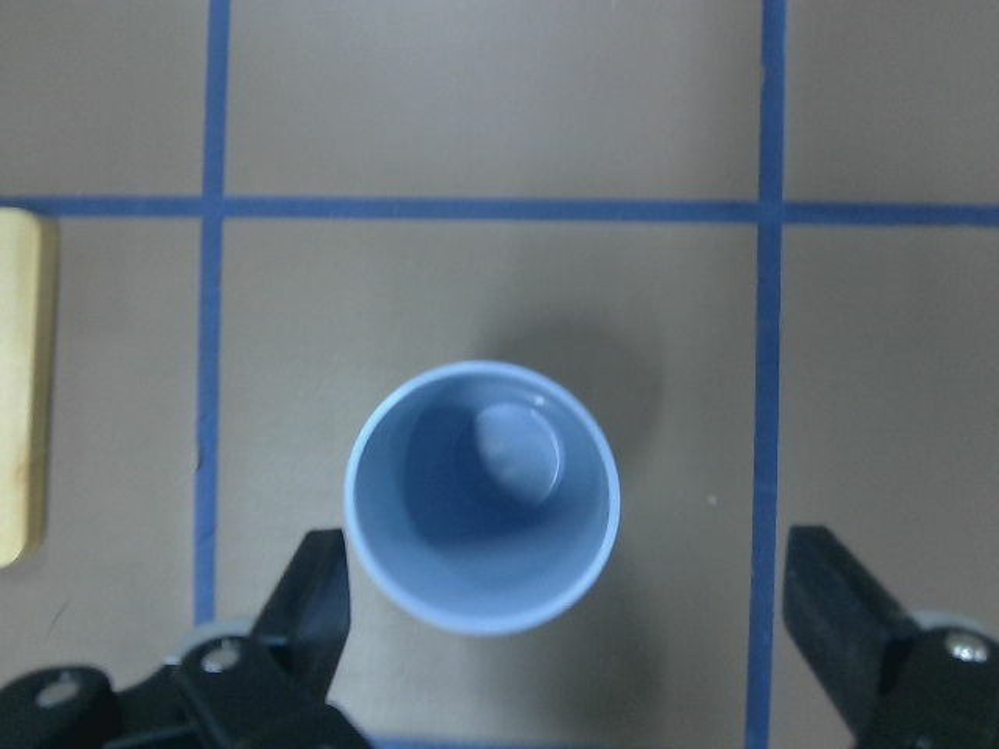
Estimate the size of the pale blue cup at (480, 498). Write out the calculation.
True span ≈ 7.8 cm
Edge pixels: (345, 498), (618, 498)
Apparent span = 618 − 345 = 273 px
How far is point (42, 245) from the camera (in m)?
0.319
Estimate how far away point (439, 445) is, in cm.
29.9
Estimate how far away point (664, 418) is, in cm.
30.8
